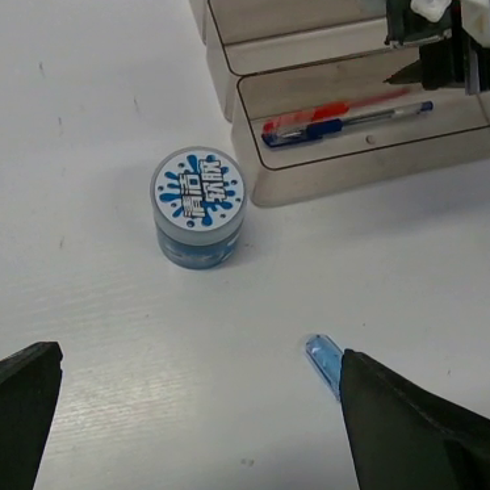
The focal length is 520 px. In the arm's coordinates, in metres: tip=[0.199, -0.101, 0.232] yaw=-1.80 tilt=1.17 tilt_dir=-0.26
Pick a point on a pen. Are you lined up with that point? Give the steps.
Pen: at (313, 132)
Where the gripper would land, going straight down: (189, 413)
Offset right in the picture ~ 0.097 m
Offset up in the picture ~ 0.225 m
Picture right, in the arm's axes = (cos(yaw), sin(yaw)) = (cos(-1.80), sin(-1.80)) = (-0.227, -0.974)
Picture up, in the arm's axes = (-sin(yaw), cos(yaw)) = (0.974, -0.227)
Move = offset right * picture right + offset up * picture up = 0.097 * (-0.227, -0.974) + 0.225 * (0.974, -0.227) = (0.197, -0.146) m
Goal = tip + move = (0.199, -0.101) + (0.197, -0.146) = (0.396, -0.247) m
Distance to move = sqrt(0.197**2 + (-0.146)**2) = 0.245 m
Lined up (within 0.02 m)? 0.245 >= 0.02, so no
